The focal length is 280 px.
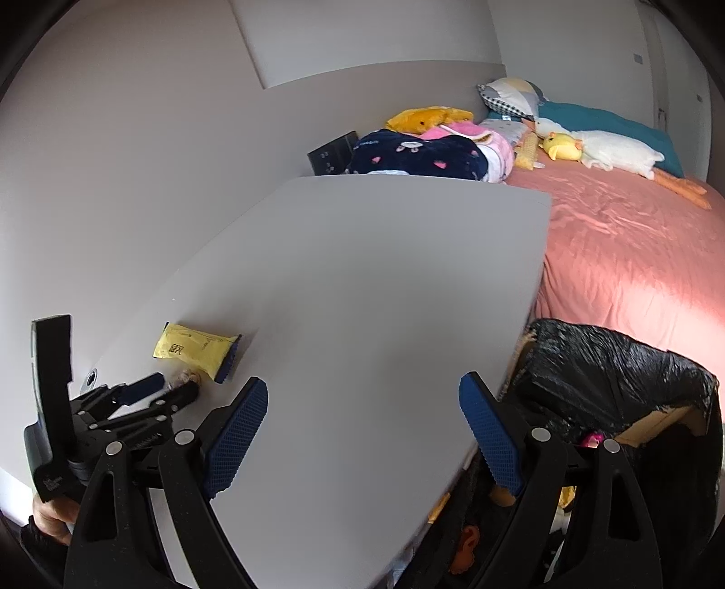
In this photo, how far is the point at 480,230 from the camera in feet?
0.849

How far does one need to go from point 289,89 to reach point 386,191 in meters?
0.363

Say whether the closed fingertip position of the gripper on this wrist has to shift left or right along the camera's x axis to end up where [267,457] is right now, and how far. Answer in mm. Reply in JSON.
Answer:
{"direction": "left", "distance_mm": 65}

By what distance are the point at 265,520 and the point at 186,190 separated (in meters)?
0.483

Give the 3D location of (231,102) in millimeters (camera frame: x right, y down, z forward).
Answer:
(-246, -377, 369)

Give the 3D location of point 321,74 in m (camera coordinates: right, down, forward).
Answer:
(-0.101, -0.541, 0.482)

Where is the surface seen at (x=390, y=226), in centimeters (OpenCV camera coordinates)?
(3.0, -8.8, 30.4)

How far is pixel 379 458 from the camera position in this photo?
14.3 centimetres

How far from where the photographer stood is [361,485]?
133 millimetres

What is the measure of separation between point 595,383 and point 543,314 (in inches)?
20.32

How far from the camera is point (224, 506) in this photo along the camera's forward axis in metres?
0.134

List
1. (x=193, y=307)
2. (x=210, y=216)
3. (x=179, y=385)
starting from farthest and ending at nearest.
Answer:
(x=210, y=216) > (x=193, y=307) > (x=179, y=385)

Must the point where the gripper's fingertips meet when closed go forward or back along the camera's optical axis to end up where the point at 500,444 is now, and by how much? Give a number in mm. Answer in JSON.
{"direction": "back", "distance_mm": 57}

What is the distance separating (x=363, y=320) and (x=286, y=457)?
118 millimetres

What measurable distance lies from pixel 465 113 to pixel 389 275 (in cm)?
80.4

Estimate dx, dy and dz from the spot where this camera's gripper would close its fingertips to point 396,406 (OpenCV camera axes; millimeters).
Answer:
(19, 26, 34)

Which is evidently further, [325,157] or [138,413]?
[325,157]

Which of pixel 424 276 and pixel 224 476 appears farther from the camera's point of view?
pixel 424 276

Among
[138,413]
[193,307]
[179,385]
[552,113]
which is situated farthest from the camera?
[552,113]

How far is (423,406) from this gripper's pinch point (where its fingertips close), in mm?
52

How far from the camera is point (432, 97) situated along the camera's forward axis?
0.852 meters

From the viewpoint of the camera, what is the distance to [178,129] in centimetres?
31.9

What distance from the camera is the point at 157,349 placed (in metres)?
0.254

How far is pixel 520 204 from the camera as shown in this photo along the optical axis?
0.274 m

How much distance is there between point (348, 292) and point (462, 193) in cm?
20.5

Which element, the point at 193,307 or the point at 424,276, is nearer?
the point at 424,276

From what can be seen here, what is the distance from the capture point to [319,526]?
0.119 m
